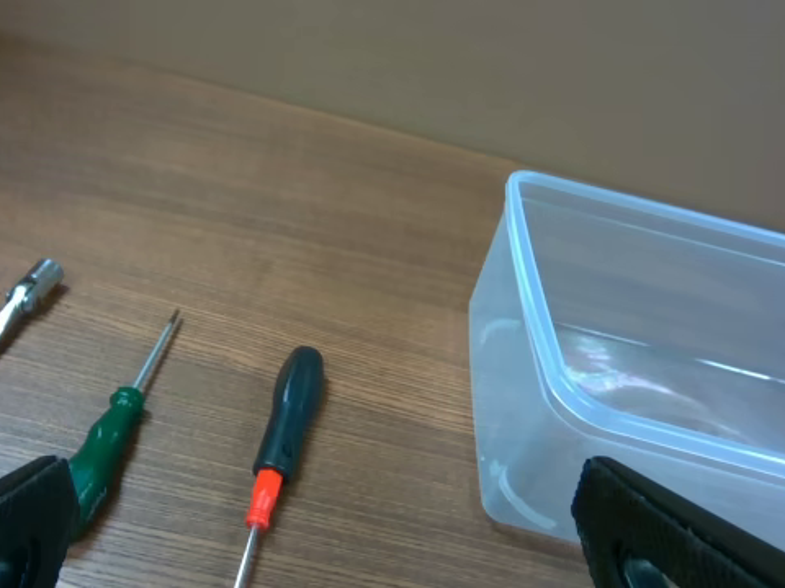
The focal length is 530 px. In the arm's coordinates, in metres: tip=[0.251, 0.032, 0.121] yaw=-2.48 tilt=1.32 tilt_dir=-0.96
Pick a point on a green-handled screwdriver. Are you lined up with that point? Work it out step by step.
Green-handled screwdriver: at (97, 458)
Going straight down, the gripper lands: below the picture
Offset right in the picture ~ -0.074 m
Offset up in the picture ~ 0.073 m
Picture right, in the arm's axes = (cos(yaw), sin(yaw)) = (cos(-2.48), sin(-2.48)) = (-0.789, -0.614)
Picture up, in the arm's axes = (-sin(yaw), cos(yaw)) = (0.614, -0.789)
Move = offset right * picture right + offset up * picture up = -0.074 * (-0.789, -0.614) + 0.073 * (0.614, -0.789) = (0.103, -0.012) m
Target = tip + move = (0.251, 0.032) + (0.103, -0.012) = (0.354, 0.020) m
Length of the move = sqrt(0.103**2 + (-0.012)**2) = 0.104 m
Lined up (within 0.02 m)? 0.104 >= 0.02, so no
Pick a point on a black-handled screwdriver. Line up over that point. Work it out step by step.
Black-handled screwdriver: at (301, 376)
Going straight down, the gripper lands: below the picture
Offset right in the picture ~ 0.010 m
Offset up in the picture ~ 0.127 m
Picture right, in the arm's axes = (cos(yaw), sin(yaw)) = (cos(-2.48), sin(-2.48)) = (-0.789, -0.614)
Picture up, in the arm's axes = (-sin(yaw), cos(yaw)) = (0.614, -0.789)
Move = offset right * picture right + offset up * picture up = 0.010 * (-0.789, -0.614) + 0.127 * (0.614, -0.789) = (0.070, -0.106) m
Target = tip + move = (0.251, 0.032) + (0.070, -0.106) = (0.321, -0.074) m
Length of the move = sqrt(0.070**2 + (-0.106)**2) = 0.127 m
Lined up already (within 0.02 m)? 0.127 >= 0.02, so no
